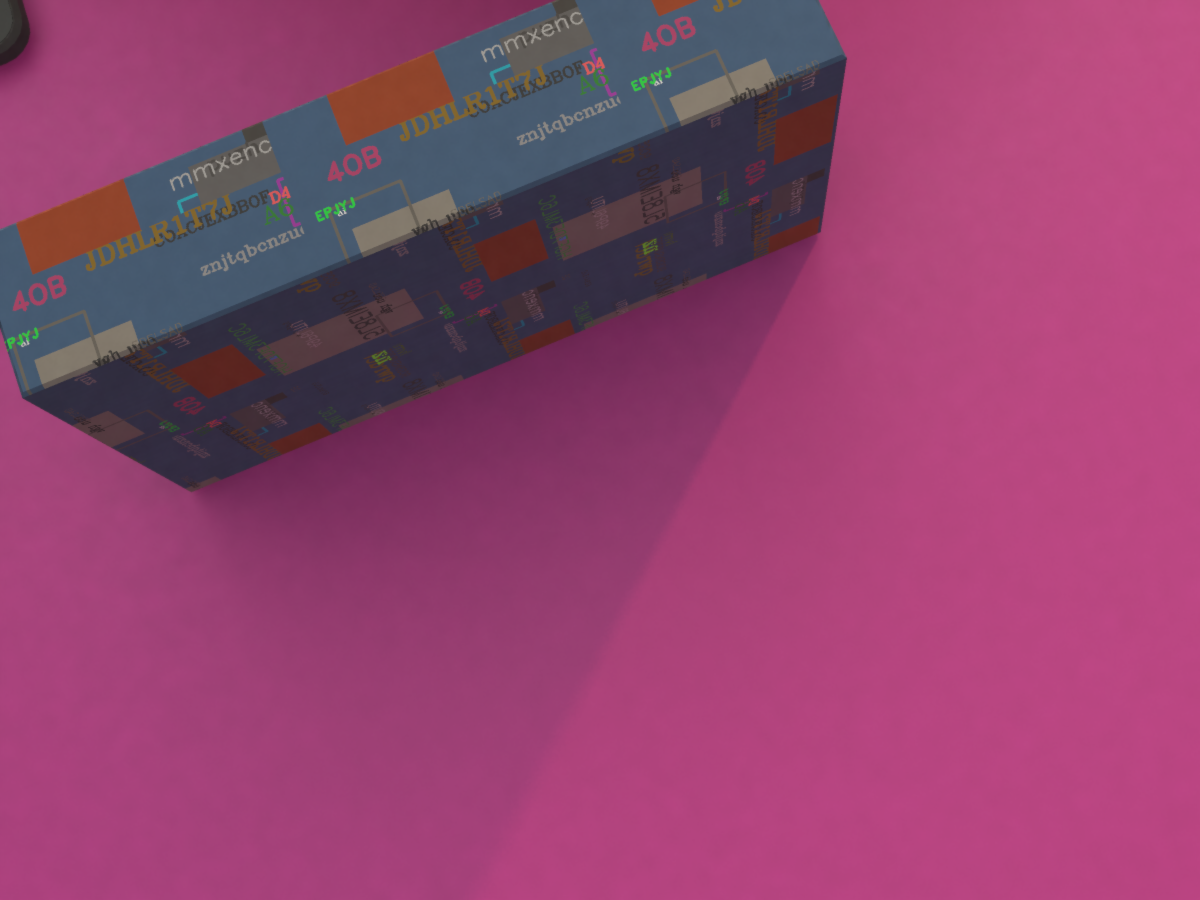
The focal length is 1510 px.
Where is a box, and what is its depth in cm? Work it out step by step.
Location: (422, 226)
Endpoints: (20, 392), (843, 52)
Apparent size = sqrt((843 - 20)^2 + (392 - 52)^2) = 890 px
Physical size ≈ 17.8 cm
Depth = focal length * physical size / apparent size = 1510 * 17.8 / 890 = 30.2 cm
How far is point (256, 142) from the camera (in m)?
0.31
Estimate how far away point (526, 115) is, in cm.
30.5
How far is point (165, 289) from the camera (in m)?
0.30
